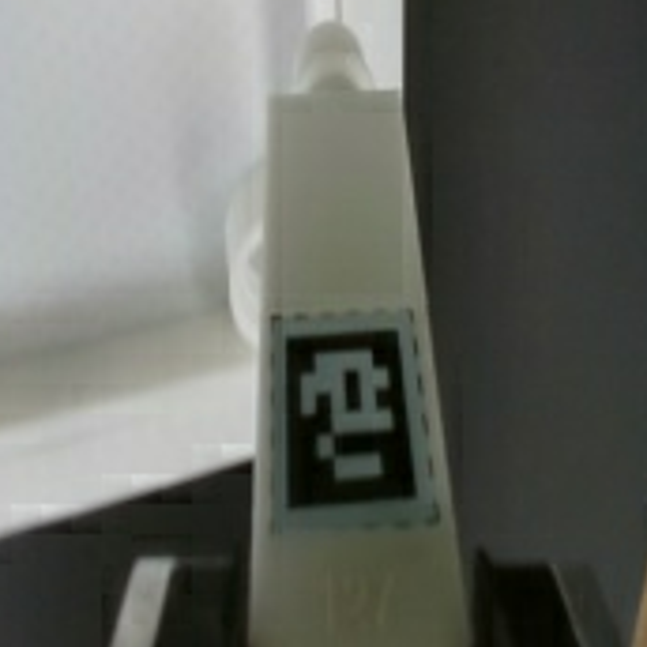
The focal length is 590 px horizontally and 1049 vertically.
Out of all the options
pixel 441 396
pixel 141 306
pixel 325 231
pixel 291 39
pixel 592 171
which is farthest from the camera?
pixel 441 396

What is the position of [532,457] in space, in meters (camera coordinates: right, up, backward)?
(0.110, -0.039, -0.316)

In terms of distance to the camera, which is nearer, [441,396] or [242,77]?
[242,77]

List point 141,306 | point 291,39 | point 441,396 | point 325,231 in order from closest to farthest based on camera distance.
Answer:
point 325,231, point 291,39, point 141,306, point 441,396

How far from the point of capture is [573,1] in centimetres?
23.4

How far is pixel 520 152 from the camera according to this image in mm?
253

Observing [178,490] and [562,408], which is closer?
[178,490]

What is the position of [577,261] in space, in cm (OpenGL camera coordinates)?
(11.8, 1.6, -27.8)

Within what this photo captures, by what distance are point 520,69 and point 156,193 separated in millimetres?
147

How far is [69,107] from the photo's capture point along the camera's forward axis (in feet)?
0.681

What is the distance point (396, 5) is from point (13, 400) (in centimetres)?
16.4

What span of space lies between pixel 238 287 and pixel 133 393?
47mm

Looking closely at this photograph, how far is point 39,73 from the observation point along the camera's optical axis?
20.2 cm

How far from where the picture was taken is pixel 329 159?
11.3 centimetres

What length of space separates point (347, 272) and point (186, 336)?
0.144 meters

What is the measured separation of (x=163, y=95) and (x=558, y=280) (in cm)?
18.4

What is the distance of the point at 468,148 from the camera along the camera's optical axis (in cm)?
24.7

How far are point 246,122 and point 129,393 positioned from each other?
7.2 centimetres

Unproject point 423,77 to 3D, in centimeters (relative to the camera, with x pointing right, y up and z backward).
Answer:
(3.9, 5.5, -23.2)

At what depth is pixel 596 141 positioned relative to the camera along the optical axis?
258 mm

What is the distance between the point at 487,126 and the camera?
0.805 ft

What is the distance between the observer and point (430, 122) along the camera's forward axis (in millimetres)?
239
